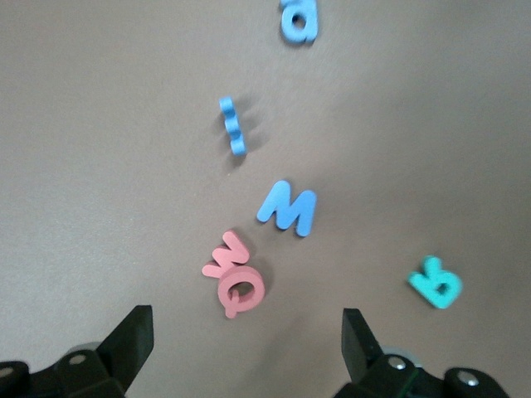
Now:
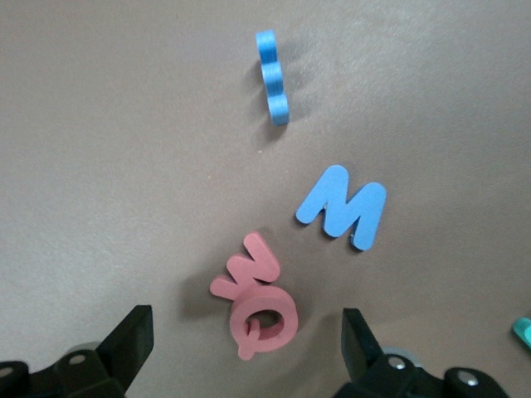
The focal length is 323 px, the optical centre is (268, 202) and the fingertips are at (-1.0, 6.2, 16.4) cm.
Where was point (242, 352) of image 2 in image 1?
[228, 313]
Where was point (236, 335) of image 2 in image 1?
[223, 301]
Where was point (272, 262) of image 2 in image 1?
[243, 250]
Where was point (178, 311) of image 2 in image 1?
[181, 289]
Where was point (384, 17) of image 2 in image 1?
[306, 76]
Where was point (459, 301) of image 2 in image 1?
[371, 264]
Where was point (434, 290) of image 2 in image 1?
[354, 258]
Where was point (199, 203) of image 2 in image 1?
[189, 213]
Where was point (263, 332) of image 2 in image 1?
[241, 297]
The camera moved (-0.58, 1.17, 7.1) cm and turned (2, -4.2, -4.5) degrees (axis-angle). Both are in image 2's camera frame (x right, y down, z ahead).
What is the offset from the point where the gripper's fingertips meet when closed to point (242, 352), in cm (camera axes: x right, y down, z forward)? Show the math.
Same point in image 1: (228, 313)
Lens distortion: small
Corrected for the turn = (228, 313) rotated by (-2, 4.2, 4.5) degrees = (242, 322)
Disparity in y = 322 − 352 = -30 px
Pixels from centre = 322 − 202 = 120 px
Depth = (focal length × move down − pixels from centre × move ahead) ÷ disparity = (323 × 1.17 − 120 × 7.1) ÷ (-30) = (377.91 − 852) ÷ (-30) = -474.09 ÷ (-30) = 15.8 cm
Right of the camera = (x − centre x) × depth ÷ focal length = (242 − 268) × 15.8 ÷ 323 = -1.3 cm
Down from the camera = (y − centre y) × depth ÷ focal length = (352 − 202) × 15.8 ÷ 323 = 7.3 cm
Offset = (right, down, depth) − fingertips = (-1.3, 7.3, 15.8) − (-1.0, 6.2, 16.4) = (-0.3, 1.1, -0.6) cm
Between the fingers? maybe
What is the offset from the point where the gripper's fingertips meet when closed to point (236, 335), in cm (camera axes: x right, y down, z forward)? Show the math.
Same point in image 1: (223, 301)
Lens distortion: small
Corrected for the turn = (223, 301) rotated by (-2, 4.2, 4.5) degrees = (238, 310)
Disparity in y = 310 − 335 = -25 px
Pixels from centre = 310 − 202 = 108 px
Depth = (focal length × move down − pixels from centre × move ahead) ÷ disparity = (323 × 1.17 − 108 × 7.1) ÷ (-25) = (377.91 − 766.8) ÷ (-25) = -388.89 ÷ (-25) = 15.6 cm
Right of the camera = (x − centre x) × depth ÷ focal length = (236 − 268) × 15.6 ÷ 323 = -1.5 cm
Down from the camera = (y − centre y) × depth ÷ focal length = (335 − 202) × 15.6 ÷ 323 = 6.4 cm
Offset = (right, down, depth) − fingertips = (-1.5, 6.4, 15.6) − (-1.0, 6.2, 16.4) = (-0.5, 0.2, -0.8) cm
Between the fingers? yes
